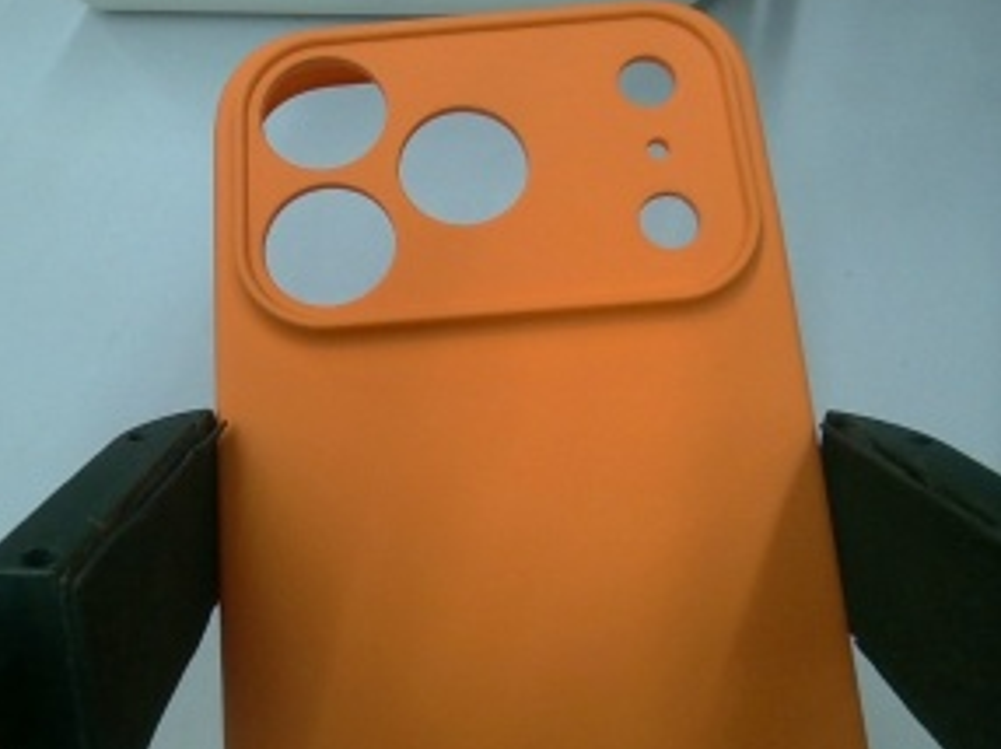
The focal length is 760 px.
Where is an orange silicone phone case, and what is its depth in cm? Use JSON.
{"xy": [533, 621], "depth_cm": 8.3}
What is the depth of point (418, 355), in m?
0.089
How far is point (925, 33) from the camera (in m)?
0.233
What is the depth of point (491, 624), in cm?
8.3
